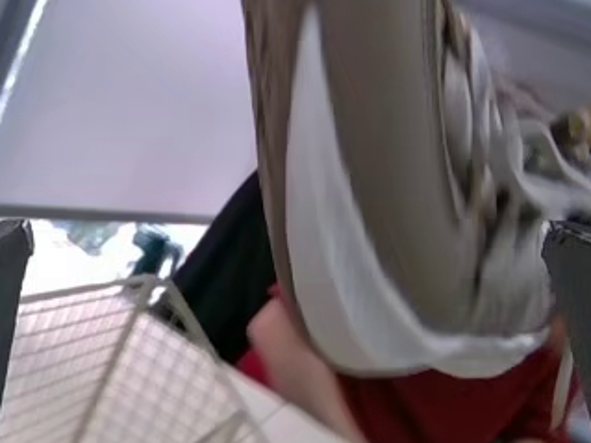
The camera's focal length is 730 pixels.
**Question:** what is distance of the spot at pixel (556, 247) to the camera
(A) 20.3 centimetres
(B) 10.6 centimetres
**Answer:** (B) 10.6 centimetres

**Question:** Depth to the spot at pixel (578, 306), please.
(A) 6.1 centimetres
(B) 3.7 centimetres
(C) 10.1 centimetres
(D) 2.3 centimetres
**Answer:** (C) 10.1 centimetres

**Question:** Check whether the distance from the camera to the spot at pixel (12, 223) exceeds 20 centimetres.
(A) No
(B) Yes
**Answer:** (A) No

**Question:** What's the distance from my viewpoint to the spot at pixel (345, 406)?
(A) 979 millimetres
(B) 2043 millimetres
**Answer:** (A) 979 millimetres

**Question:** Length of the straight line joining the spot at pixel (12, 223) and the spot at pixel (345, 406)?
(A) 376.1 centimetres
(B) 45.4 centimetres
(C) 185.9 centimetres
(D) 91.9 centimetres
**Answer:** (D) 91.9 centimetres

